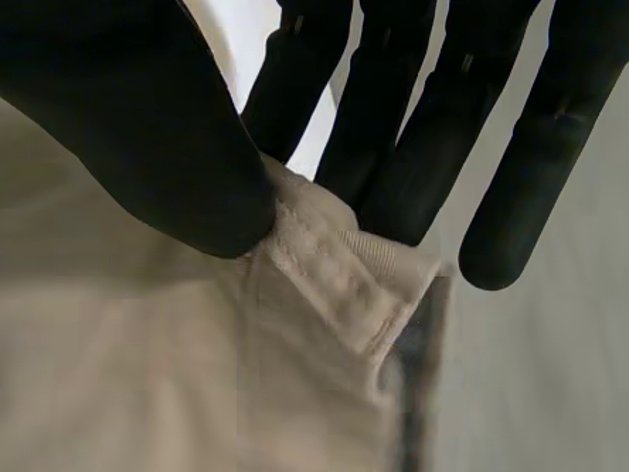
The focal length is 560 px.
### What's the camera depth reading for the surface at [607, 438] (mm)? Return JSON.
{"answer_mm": 557}

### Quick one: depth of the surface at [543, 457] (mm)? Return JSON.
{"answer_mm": 583}

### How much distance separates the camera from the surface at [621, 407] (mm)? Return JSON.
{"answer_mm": 553}

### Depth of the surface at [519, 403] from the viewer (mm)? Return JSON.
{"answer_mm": 595}

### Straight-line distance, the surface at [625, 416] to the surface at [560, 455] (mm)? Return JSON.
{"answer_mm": 79}

